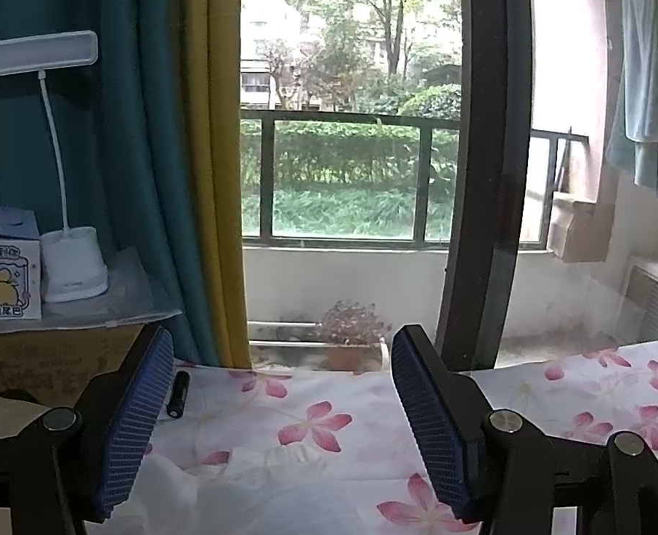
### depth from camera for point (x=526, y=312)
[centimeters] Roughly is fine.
217 cm from the camera.

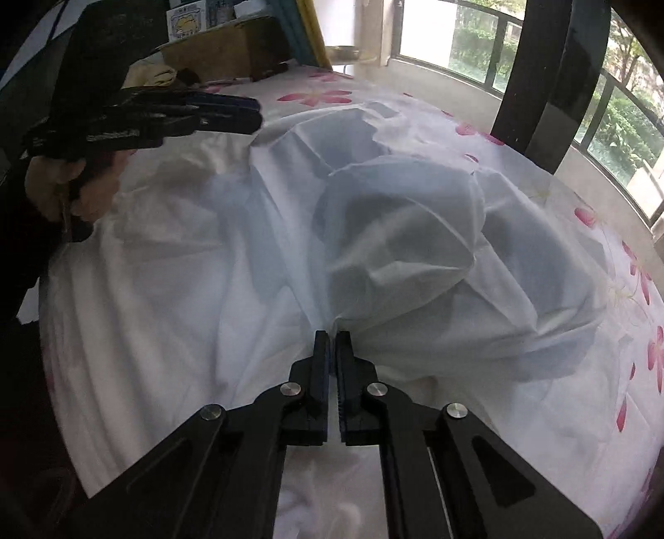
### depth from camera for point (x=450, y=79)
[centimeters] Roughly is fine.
118 cm from the camera.

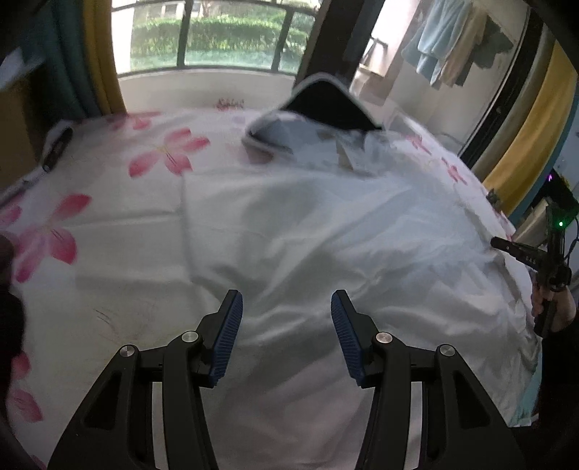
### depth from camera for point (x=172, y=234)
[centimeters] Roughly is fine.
15 cm from the camera.

